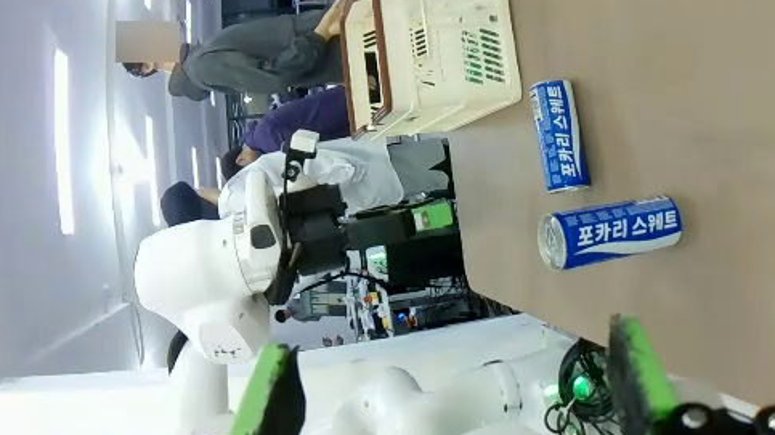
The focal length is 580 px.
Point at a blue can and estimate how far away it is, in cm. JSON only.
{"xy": [594, 235], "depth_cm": 49.8}
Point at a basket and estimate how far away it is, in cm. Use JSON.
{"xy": [430, 58], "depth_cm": 78.8}
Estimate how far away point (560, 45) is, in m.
0.70
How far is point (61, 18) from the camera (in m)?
2.81
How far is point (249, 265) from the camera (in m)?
0.54
